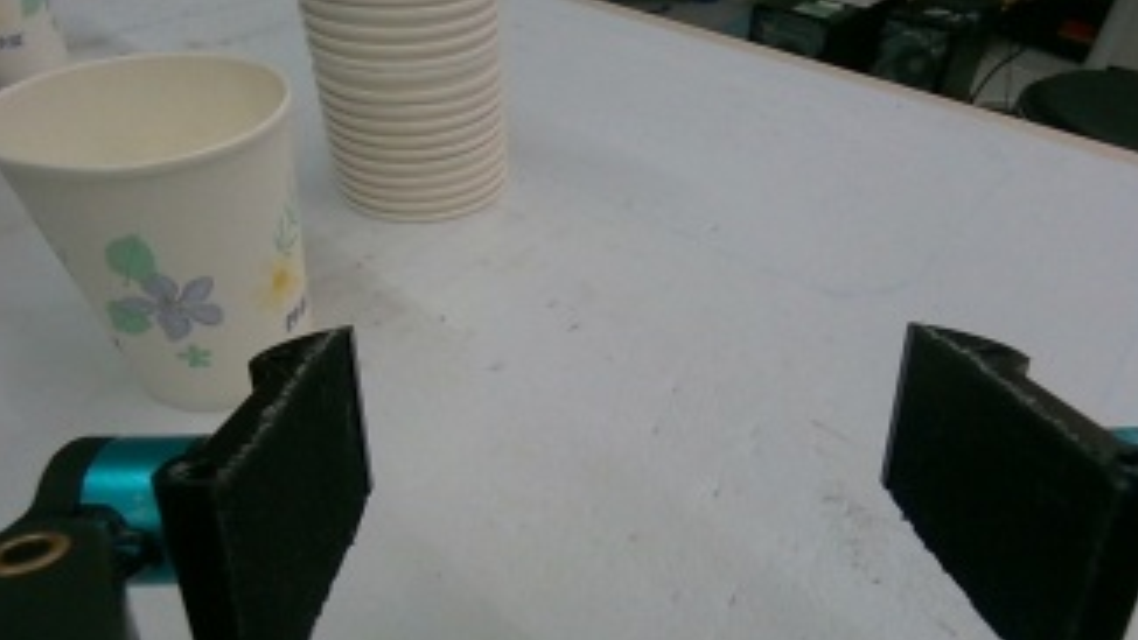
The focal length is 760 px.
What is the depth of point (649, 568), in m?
0.19
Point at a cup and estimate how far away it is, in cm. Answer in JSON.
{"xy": [110, 134], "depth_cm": 21.6}
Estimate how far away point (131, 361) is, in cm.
21.5
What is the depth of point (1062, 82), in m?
1.02
